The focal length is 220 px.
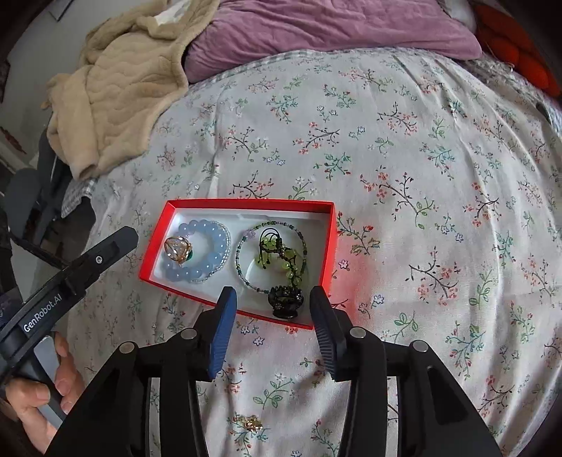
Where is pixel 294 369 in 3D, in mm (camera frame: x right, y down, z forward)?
(17, 113, 160)

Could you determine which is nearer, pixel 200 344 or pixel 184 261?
pixel 200 344

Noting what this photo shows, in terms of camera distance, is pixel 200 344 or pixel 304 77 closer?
pixel 200 344

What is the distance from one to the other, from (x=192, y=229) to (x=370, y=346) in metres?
0.194

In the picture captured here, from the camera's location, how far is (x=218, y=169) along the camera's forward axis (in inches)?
11.38

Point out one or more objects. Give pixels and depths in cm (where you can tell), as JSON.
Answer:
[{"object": "bedspread", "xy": [421, 158], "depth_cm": 19.1}, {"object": "purple pillow", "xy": [334, 27]}, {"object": "pale blue bead bracelet", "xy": [207, 253]}, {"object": "thin dark-green bead strand", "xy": [242, 270]}, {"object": "small gold trinket", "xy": [251, 424]}, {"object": "beige fleece blanket", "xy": [116, 94], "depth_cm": 43.5}]

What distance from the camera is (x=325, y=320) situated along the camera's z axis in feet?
0.284

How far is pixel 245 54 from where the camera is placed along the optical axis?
1.261ft

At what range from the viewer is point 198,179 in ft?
0.971

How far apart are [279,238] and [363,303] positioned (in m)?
0.089

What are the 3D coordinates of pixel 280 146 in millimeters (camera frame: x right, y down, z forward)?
(8, -120, 267)

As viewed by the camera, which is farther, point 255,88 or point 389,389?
point 255,88

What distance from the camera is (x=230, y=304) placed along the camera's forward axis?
0.344 feet

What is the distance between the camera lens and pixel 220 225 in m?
0.204

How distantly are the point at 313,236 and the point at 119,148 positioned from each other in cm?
52.4

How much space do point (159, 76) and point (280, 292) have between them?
604mm

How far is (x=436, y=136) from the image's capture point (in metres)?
0.191

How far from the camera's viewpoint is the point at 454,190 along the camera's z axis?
166 mm
